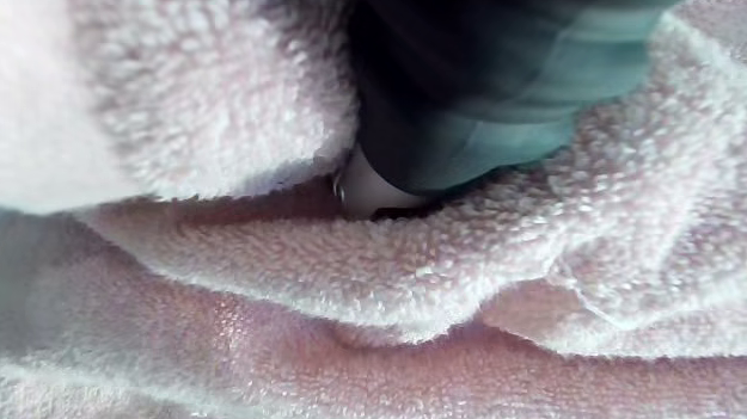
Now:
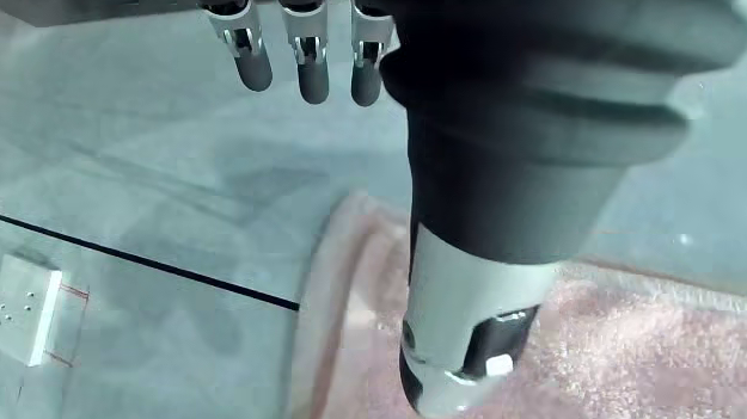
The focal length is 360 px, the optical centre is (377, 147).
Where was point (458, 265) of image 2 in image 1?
moved
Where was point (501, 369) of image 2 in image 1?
moved
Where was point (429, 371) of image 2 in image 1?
moved
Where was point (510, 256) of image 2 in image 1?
moved
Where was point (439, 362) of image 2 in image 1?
moved
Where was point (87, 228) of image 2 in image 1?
out of view
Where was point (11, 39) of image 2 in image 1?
out of view
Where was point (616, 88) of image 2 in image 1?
moved
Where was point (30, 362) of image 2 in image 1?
out of view
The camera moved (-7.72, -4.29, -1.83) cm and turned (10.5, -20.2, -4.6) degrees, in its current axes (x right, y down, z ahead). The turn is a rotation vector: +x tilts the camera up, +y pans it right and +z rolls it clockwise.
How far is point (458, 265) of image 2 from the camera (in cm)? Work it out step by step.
Same point in image 1: it moved, so can't triangulate
Depth by eye ≈ 7.1 cm
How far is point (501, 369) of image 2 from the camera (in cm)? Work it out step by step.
Same point in image 1: it moved, so can't triangulate
Depth by eye ≈ 8.3 cm
